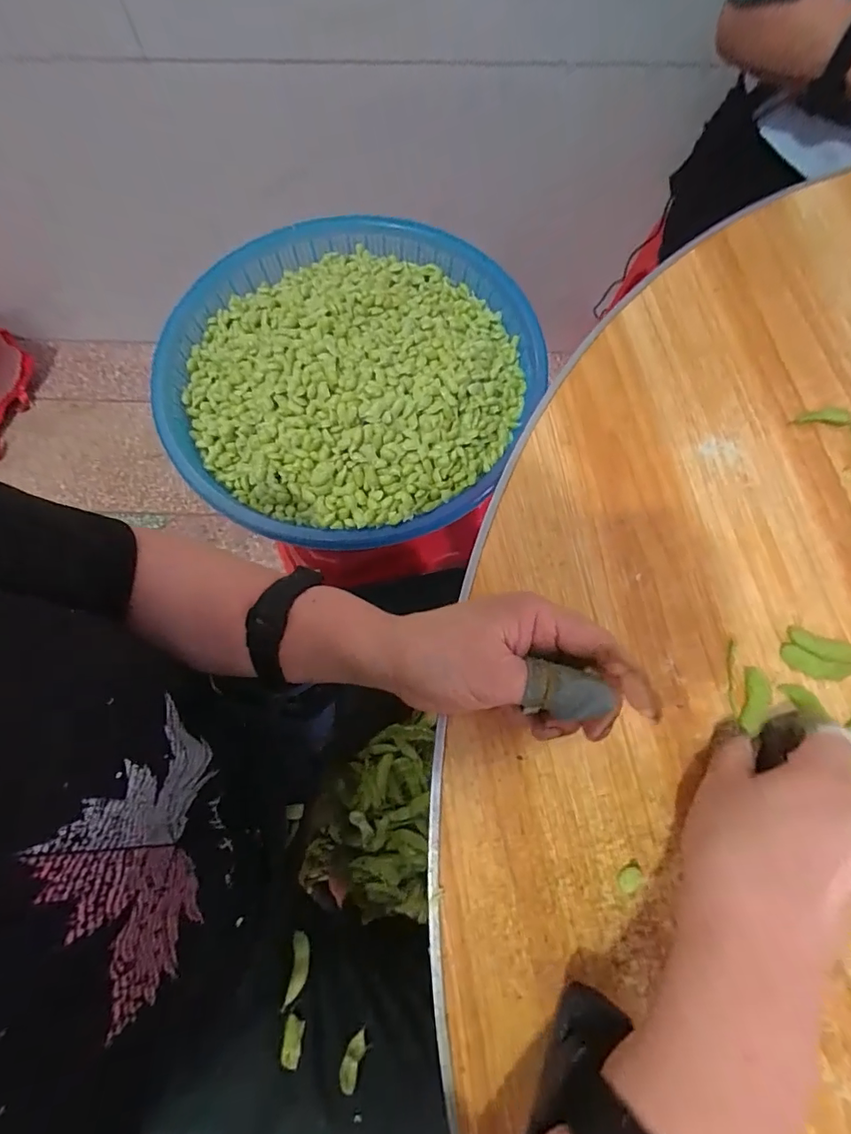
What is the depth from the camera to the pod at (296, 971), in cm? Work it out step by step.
Edge pixels: (297, 931), (284, 1011)
Physical span across the line of sight ≈ 7.0 cm
Span in pixels = √((297 - 284)² + (1011 - 931)²) = 81 px
Focal length ≈ 500 px
Distance from the camera = focal length · physical span / span in pixels = 500 · 7.0 / 81 = 43.2 cm
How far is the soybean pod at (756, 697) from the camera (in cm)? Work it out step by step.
Edge pixels: (760, 669), (752, 736)
Physical span across the line of sight ≈ 4.0 cm
Span in pixels = √((760 - 752)² + (736 - 669)²) = 67 px
Distance from the camera = focal length · physical span / span in pixels = 500 · 4.0 / 67 = 29.9 cm
